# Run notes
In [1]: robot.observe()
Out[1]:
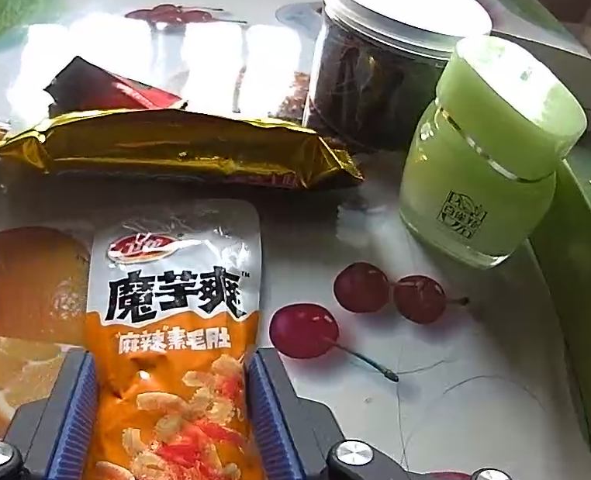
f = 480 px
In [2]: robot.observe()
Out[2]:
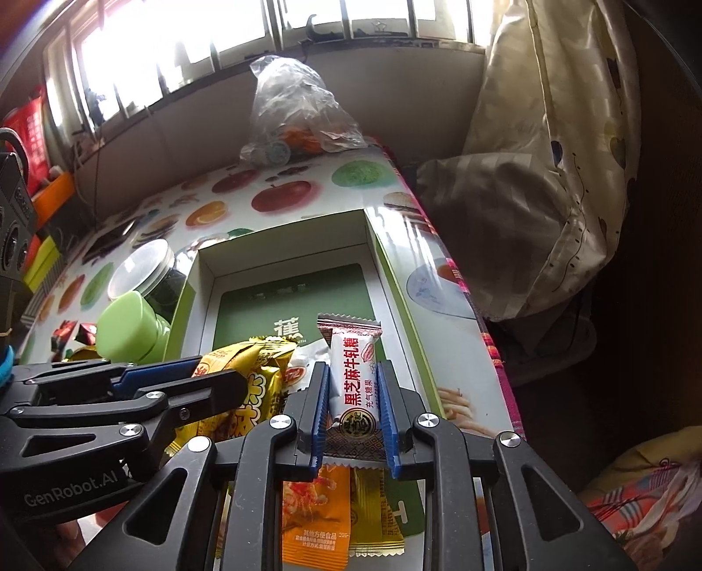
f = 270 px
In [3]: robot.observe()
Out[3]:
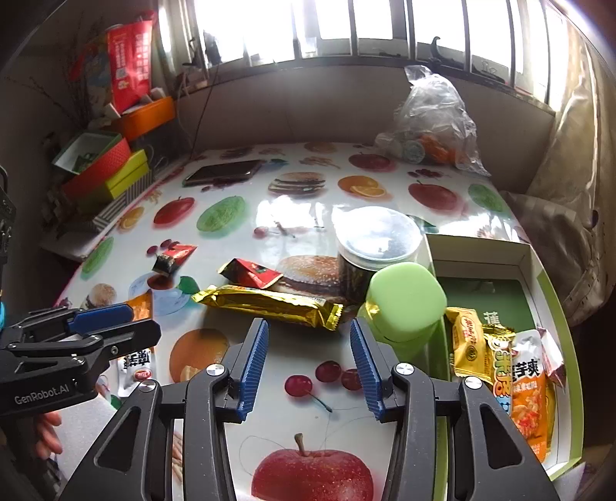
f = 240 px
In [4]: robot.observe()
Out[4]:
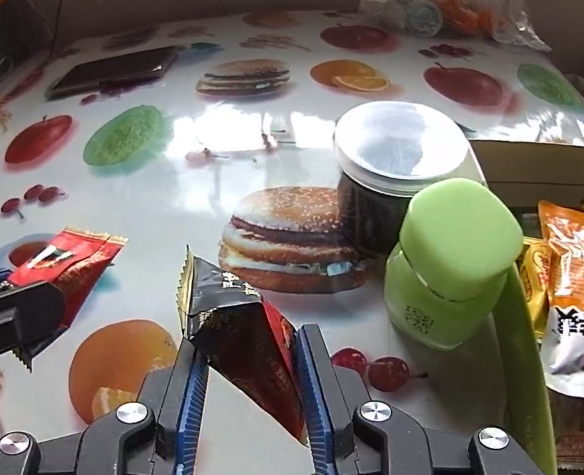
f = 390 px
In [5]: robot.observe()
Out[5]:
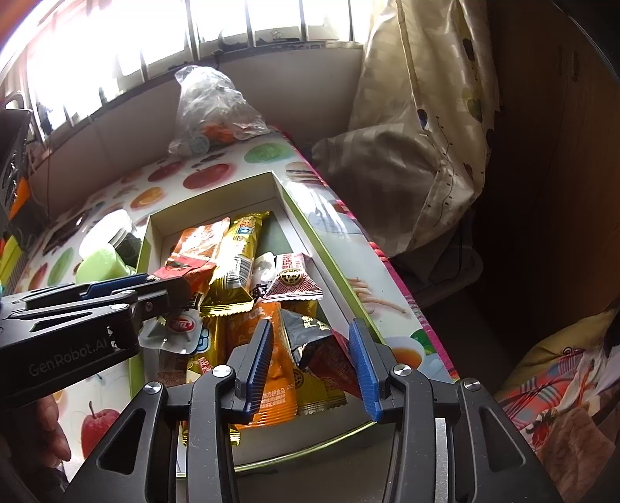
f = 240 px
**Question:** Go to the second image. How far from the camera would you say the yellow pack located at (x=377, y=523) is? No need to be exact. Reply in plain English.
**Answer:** The z-distance from the camera to the yellow pack located at (x=377, y=523) is 8 cm.

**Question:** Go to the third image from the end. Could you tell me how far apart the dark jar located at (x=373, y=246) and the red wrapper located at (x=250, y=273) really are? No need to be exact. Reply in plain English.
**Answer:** Between the dark jar located at (x=373, y=246) and the red wrapper located at (x=250, y=273), the distance is 12 cm.

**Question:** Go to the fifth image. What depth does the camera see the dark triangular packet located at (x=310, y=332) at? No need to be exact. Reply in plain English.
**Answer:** The distance from the camera to the dark triangular packet located at (x=310, y=332) is 10 cm.

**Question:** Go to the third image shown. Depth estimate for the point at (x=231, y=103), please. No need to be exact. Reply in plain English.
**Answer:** The point at (x=231, y=103) is at a depth of 52 cm.

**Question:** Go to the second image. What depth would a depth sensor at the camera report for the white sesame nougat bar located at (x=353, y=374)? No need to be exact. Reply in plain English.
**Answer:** The depth of the white sesame nougat bar located at (x=353, y=374) is 11 cm.

